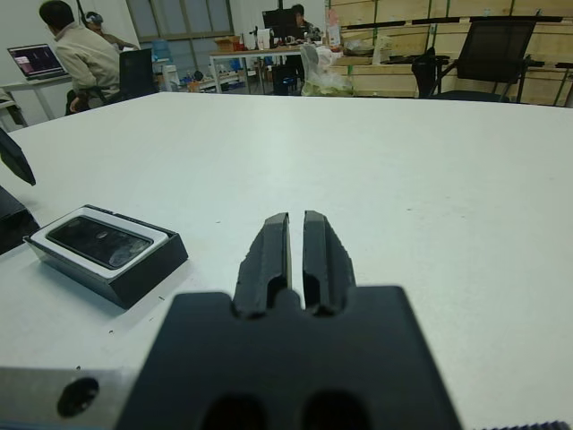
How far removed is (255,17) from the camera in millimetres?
4161

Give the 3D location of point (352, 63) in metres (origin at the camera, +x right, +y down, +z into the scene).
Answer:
(0.525, -1.550, 2.468)

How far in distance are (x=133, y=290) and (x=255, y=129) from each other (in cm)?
34.9

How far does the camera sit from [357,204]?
228 mm

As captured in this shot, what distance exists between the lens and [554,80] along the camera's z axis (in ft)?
5.978

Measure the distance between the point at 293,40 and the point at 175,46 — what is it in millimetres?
2009

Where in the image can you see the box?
[106,251]

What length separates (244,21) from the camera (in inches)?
170.52

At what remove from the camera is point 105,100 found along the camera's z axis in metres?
1.906

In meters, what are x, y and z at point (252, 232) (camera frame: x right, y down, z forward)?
(-0.034, 0.002, 0.208)

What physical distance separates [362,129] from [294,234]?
27.3 cm

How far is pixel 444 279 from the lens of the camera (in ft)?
0.513

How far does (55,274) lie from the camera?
0.602ft

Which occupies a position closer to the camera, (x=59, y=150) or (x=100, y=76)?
(x=59, y=150)

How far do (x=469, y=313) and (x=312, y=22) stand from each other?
4.363 metres

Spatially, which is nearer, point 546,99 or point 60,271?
point 60,271

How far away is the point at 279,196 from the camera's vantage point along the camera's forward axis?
9.89 inches

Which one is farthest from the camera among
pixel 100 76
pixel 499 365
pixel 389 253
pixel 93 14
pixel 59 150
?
pixel 93 14

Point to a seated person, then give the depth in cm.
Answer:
[81, 54], 174.5 cm
